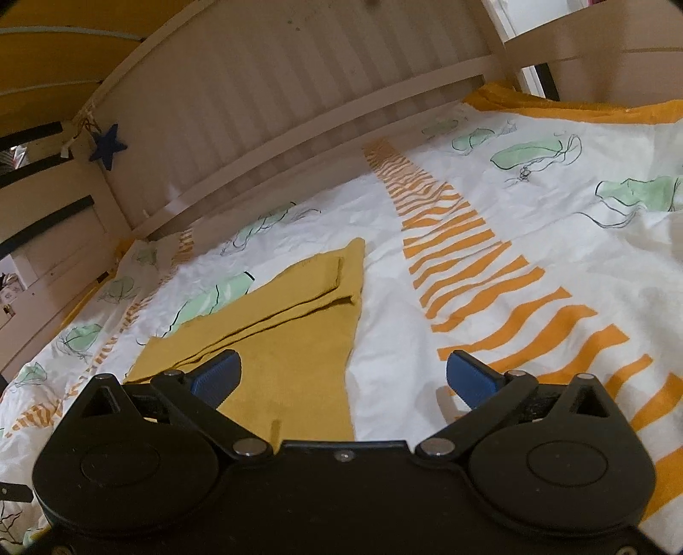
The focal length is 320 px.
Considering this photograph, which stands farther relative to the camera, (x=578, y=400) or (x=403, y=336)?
(x=403, y=336)

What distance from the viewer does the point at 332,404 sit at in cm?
19.4

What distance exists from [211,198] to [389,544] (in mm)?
1373

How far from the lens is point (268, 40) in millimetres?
918

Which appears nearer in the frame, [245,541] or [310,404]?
[245,541]

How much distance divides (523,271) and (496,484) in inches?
7.82

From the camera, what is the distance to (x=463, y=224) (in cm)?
32.6

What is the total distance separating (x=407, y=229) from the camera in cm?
38.2

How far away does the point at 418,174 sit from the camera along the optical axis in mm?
583

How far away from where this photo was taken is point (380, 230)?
1.419 feet

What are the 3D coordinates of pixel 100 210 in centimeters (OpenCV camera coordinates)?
(-115.5, -33.0, 114.2)

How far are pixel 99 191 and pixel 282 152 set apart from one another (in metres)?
0.937

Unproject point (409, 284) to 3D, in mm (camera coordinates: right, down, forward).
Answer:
(58, 3, 291)

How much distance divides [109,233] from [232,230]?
739 millimetres

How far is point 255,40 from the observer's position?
91.7cm

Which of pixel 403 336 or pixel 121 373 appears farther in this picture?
pixel 121 373

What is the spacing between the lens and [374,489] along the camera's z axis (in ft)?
0.153
